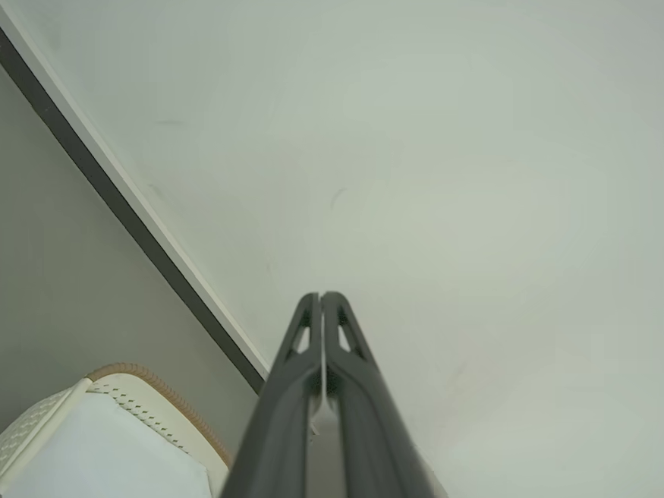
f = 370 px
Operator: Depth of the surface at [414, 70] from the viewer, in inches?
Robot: 19.2 in.
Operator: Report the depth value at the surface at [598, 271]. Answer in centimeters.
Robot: 59.3 cm.
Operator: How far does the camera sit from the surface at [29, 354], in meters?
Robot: 0.433 m.
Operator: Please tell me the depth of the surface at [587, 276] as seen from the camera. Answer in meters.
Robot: 0.598 m.
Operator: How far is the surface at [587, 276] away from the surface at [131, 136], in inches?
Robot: 29.6 in.
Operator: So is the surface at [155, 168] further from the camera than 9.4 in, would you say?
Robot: Yes.
